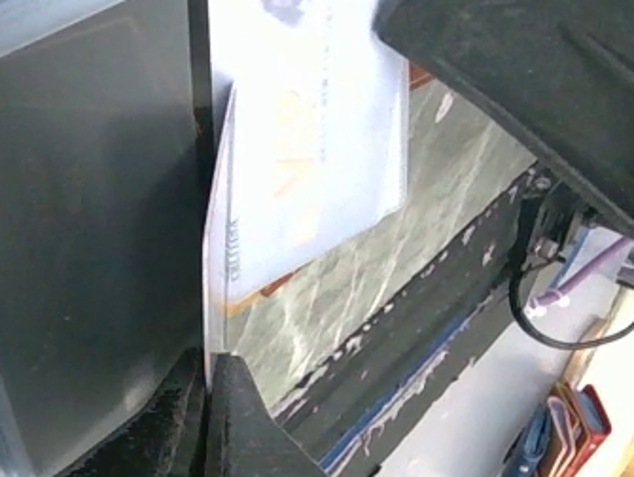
**Question:** If I'm looking through this camera, how far away is the spot at pixel 337,356 in centimeters? No need to be exact.
**Answer:** 27 cm

**Question:** How far is the spot at pixel 547,76 from the spot at pixel 547,36 in centimeters? No need to be exact.
**Answer:** 1 cm

**Question:** Tell me the distance from the camera to the spot at pixel 341,417. [centimeters] No need to be exact.
**Answer:** 29 cm

**Question:** Check: the spot at pixel 547,76 nearer than 7 cm to camera?
**Answer:** no

**Question:** How far is the spot at pixel 337,356 from the spot at pixel 341,417 in centimeters? No need to be exact.
**Answer:** 4 cm

**Question:** Guess how far the spot at pixel 108,216 is from the lens. [centimeters] No need to be exact.
**Answer:** 12 cm

**Question:** Give an estimate of the distance between the spot at pixel 108,216 and the spot at pixel 150,203. [centimeters] No need to be exact.
**Answer:** 1 cm

**Question:** How far is the spot at pixel 600,241 from me, looking through this camera in centimeters? No need to be exact.
**Answer:** 52 cm

